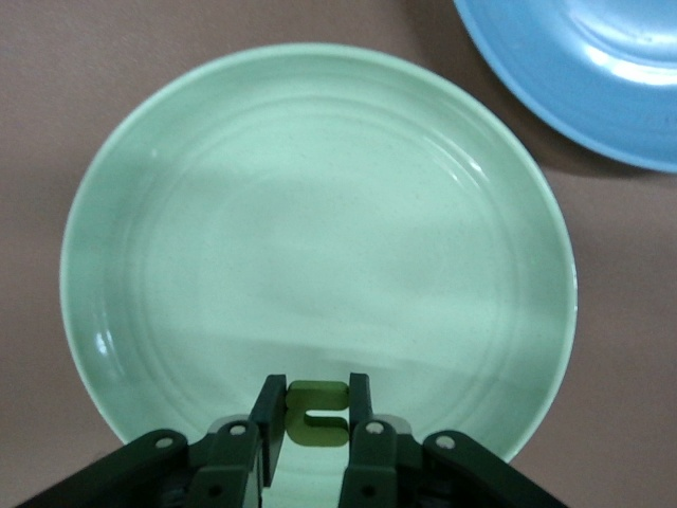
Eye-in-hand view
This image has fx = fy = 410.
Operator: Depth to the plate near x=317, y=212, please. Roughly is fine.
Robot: about 169 millimeters
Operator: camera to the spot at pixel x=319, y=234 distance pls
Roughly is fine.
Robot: about 171 millimeters
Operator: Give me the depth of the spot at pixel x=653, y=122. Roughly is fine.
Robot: about 147 millimeters
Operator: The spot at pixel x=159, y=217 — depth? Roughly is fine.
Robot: about 171 millimeters
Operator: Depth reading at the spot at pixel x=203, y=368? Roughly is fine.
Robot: about 189 millimeters
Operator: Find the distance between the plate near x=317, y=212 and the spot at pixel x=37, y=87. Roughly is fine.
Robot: about 127 millimeters
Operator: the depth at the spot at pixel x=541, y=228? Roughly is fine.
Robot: about 147 millimeters
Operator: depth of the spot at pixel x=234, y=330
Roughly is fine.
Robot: about 184 millimeters
